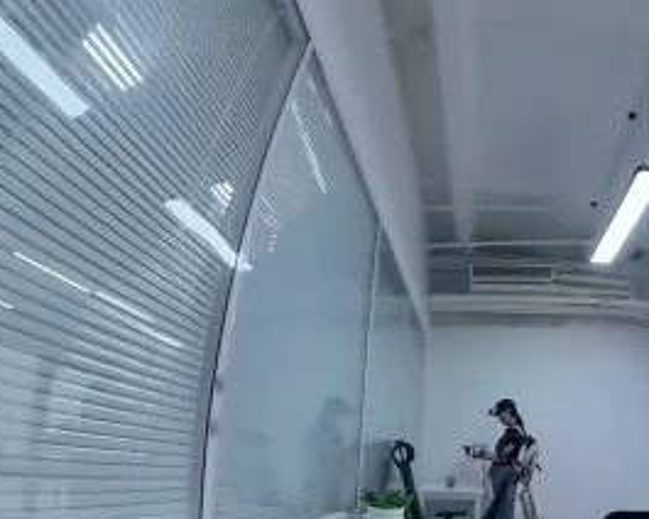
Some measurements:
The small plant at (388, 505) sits 843 mm from the camera.
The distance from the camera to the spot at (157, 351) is 693 mm.
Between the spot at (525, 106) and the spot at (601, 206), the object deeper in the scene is the spot at (601, 206).
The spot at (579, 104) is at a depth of 2242 mm.
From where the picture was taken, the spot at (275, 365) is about 1080 mm away.
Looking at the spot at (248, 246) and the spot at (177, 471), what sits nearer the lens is the spot at (177, 471).
